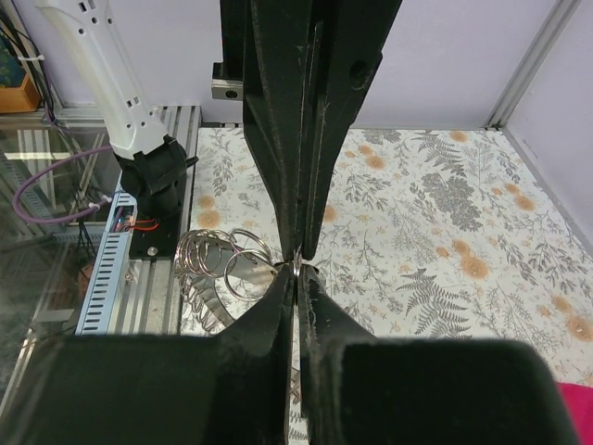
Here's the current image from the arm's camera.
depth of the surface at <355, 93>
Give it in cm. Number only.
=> 13.6
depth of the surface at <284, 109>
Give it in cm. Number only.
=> 13.3
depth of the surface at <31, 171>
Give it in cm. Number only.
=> 70.0
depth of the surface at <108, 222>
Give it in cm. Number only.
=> 58.9
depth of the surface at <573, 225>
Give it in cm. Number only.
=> 68.5
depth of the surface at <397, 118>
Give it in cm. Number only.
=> 88.6
